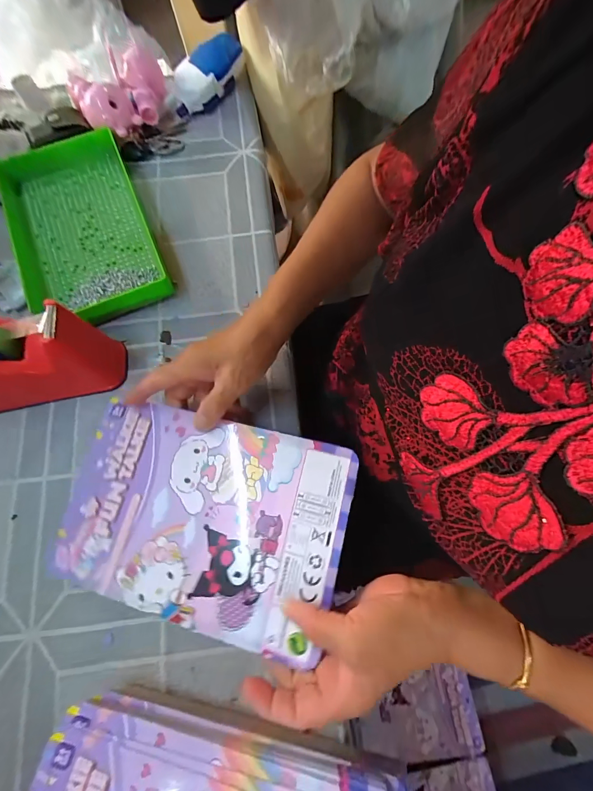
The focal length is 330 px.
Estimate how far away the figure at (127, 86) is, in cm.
45.2
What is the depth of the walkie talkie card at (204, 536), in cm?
29.3
